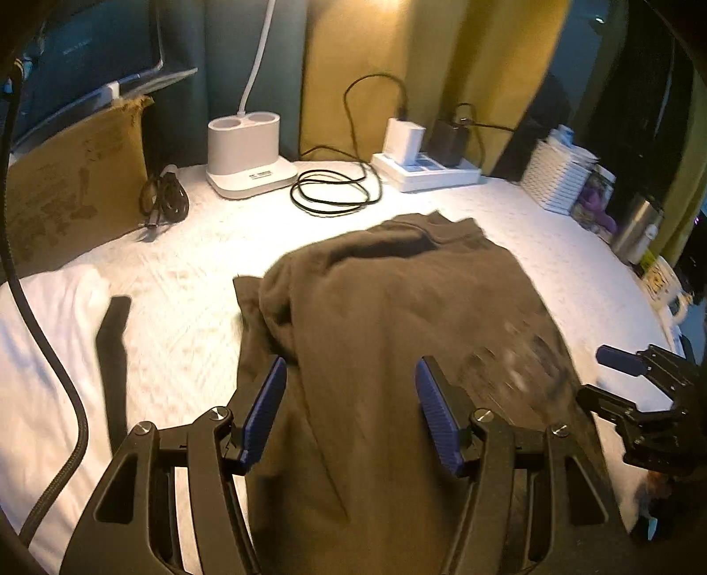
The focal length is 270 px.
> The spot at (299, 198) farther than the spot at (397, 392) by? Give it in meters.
The spot at (299, 198) sits 0.153 m further back.
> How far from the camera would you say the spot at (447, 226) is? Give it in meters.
Its depth is about 0.254 m.
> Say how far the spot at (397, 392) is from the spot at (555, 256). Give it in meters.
It comes to 0.333 m.
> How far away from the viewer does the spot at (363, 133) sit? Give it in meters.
The camera is 0.329 m from the spot at (363, 133).
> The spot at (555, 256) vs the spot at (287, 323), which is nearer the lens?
The spot at (287, 323) is nearer the lens.
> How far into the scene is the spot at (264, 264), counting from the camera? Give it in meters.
The depth is 0.208 m.
